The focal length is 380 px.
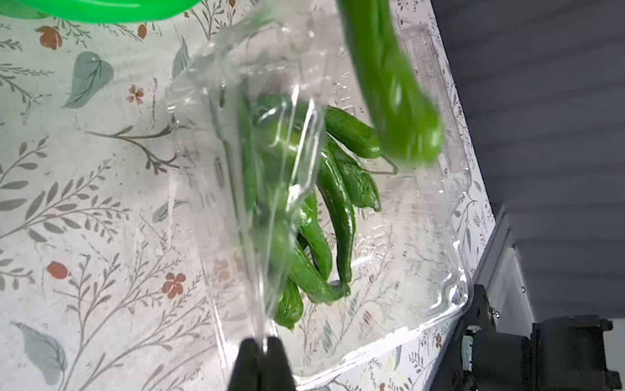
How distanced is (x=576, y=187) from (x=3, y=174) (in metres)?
0.74

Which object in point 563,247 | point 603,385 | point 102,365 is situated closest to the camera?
point 102,365

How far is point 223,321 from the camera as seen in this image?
23.9 centimetres

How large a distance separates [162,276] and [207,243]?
0.111 ft

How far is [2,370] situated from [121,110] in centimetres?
12.0

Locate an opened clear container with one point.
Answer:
[409, 296]

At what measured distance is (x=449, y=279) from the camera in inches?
20.21

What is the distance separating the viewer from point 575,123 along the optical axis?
0.63 metres

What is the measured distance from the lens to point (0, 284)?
0.488ft

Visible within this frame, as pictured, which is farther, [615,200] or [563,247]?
[563,247]

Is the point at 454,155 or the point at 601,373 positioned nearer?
the point at 601,373

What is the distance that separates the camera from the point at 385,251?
0.40 metres

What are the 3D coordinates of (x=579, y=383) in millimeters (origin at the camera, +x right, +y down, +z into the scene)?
(236, 154, 411)

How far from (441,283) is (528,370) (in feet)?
0.35

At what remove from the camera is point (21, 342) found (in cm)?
15.5

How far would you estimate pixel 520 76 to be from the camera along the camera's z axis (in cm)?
63.6

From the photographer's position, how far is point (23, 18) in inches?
6.09

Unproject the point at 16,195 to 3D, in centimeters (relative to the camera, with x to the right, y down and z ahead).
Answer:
(-13.0, 0.1, 15.3)
